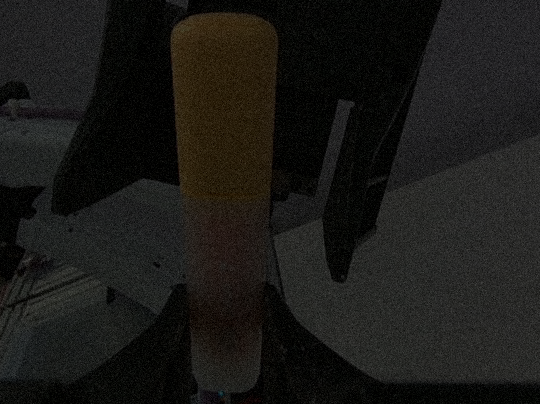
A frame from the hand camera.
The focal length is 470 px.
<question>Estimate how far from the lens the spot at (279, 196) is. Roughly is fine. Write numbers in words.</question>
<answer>Nine inches.</answer>
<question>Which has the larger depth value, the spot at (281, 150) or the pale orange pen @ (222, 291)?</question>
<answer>The spot at (281, 150).</answer>
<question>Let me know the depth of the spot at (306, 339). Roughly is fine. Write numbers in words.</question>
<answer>Four inches.</answer>
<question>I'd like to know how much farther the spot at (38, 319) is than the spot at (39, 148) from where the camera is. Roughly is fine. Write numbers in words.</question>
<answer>Nineteen inches.</answer>
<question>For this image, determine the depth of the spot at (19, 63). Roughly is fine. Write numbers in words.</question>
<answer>Twenty-four inches.</answer>
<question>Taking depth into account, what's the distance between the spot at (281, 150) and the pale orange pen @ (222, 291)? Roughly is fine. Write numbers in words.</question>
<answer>Four inches.</answer>
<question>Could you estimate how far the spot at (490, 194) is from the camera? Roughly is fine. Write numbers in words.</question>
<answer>Twenty-five inches.</answer>
